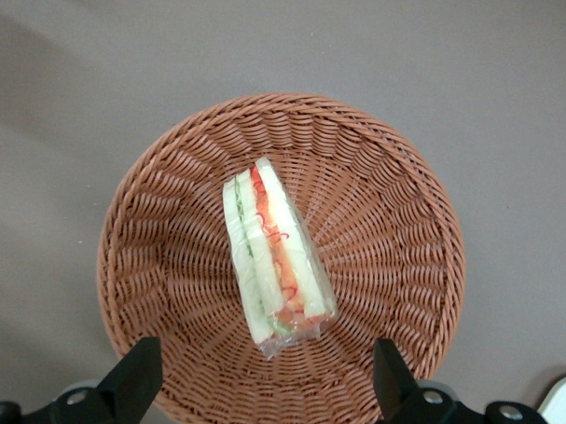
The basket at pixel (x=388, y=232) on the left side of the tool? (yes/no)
No.

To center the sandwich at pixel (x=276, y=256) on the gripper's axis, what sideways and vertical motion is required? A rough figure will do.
1mm left; 22mm up.

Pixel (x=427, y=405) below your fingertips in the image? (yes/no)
Yes.

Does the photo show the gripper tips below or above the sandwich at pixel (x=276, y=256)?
Below.

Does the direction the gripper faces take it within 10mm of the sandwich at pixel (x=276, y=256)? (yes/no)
No.

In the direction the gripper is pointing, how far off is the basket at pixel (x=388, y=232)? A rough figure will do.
169mm.

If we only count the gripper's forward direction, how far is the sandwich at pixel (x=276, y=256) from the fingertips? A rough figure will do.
77mm.

